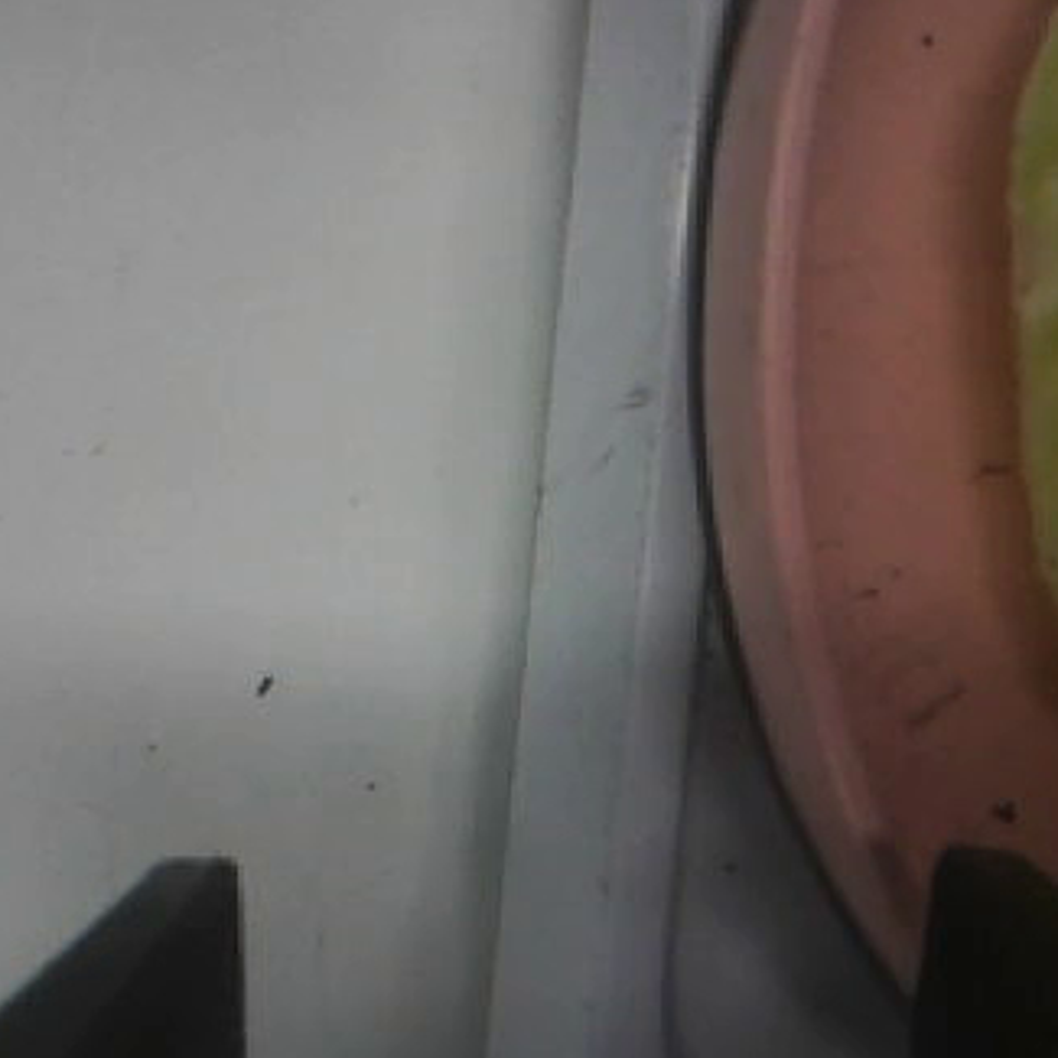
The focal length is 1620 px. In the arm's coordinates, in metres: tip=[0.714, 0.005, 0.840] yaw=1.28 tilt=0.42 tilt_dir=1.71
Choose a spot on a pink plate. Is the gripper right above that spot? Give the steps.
Pink plate: at (932, 727)
Spot straight below the gripper: (273, 654)
Offset right in the image: about 0.058 m
Offset up in the image: about 0.003 m
Image right, in the arm's axes = (cos(yaw), sin(yaw)) = (cos(1.28), sin(1.28)) = (0.287, 0.958)
Image up, in the arm's axes = (-sin(yaw), cos(yaw)) = (-0.958, 0.287)
Move = offset right * image right + offset up * image up = 0.058 * (0.287, 0.958) + 0.003 * (-0.958, 0.287) = (0.014, 0.056) m
Goal = tip + move = (0.714, 0.005) + (0.014, 0.056) = (0.728, 0.061) m
Distance to move = sqrt(0.014^2 + 0.056^2) = 0.058 m
Lined up (within 0.02 m)? 0.058 >= 0.02, so no
